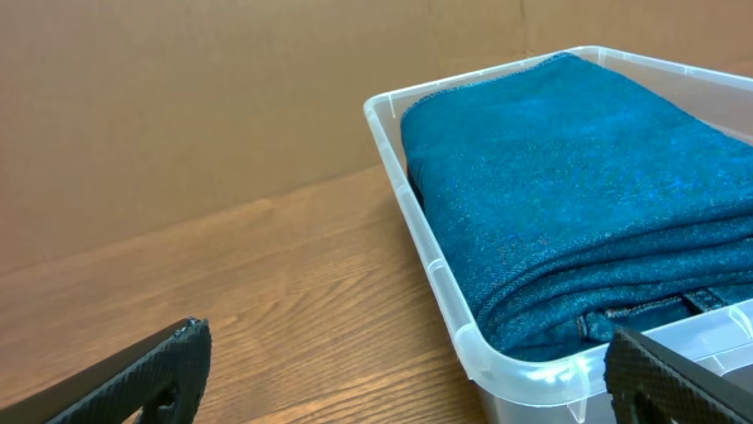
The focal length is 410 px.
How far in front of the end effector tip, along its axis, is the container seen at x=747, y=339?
1.1 inches.

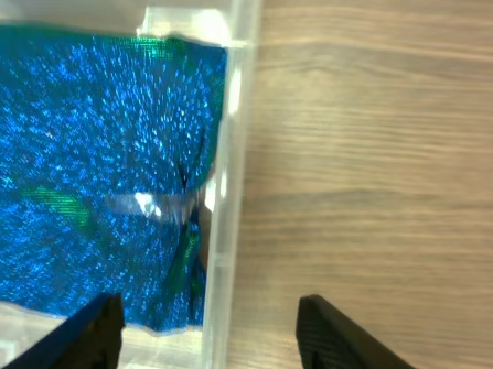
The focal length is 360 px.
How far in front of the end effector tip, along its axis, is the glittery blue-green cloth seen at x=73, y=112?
5.9 inches.

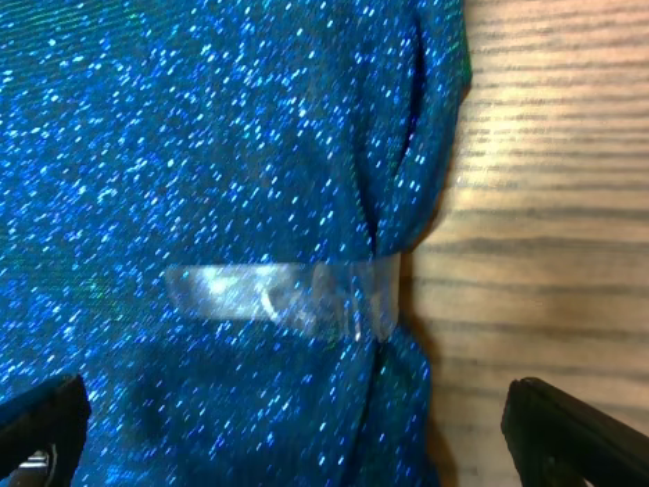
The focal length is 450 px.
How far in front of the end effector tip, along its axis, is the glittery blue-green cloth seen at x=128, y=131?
3.6 inches.

